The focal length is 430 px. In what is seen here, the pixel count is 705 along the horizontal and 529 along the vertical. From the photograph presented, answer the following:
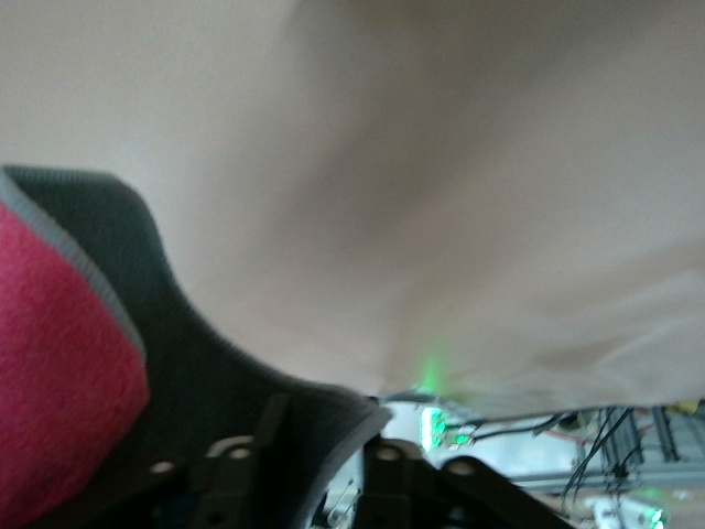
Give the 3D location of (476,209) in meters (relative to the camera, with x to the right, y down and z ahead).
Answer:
(0.122, -0.057, 0.428)

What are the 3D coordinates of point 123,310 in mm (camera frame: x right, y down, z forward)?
(-86, 16, 157)

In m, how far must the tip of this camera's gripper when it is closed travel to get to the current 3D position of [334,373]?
0.669

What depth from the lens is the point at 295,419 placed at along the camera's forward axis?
14.9cm

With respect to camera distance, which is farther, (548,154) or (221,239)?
(221,239)

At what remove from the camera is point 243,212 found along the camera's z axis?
0.485 metres

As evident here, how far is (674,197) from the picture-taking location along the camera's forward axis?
1.248ft

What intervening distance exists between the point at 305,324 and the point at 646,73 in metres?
0.526

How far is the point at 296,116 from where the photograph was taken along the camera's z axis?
1.228ft

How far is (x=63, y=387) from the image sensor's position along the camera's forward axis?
13.4 centimetres

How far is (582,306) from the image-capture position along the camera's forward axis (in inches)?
20.78

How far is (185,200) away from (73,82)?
0.496 feet

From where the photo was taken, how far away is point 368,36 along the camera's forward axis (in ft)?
1.020

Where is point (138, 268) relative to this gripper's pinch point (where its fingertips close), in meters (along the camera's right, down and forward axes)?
(-0.081, -0.059, 0.015)

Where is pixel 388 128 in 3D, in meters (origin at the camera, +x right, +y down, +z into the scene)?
(0.029, -0.120, 0.370)

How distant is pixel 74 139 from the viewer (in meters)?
0.436

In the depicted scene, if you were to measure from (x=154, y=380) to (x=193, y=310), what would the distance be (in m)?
0.034

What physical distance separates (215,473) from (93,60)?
389 mm

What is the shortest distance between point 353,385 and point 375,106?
617 mm

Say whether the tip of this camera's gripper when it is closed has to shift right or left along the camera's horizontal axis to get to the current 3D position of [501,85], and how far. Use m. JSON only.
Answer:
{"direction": "right", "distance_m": 0.123}

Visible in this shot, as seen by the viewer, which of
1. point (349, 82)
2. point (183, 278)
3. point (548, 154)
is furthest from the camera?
point (183, 278)

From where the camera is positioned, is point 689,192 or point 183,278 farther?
point 183,278

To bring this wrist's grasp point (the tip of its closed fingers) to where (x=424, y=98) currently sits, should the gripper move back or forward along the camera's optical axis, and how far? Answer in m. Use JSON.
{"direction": "forward", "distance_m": 0.179}

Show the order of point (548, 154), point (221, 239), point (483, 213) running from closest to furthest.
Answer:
1. point (548, 154)
2. point (483, 213)
3. point (221, 239)

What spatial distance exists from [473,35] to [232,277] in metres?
0.433

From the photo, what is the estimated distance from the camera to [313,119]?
37.5 cm
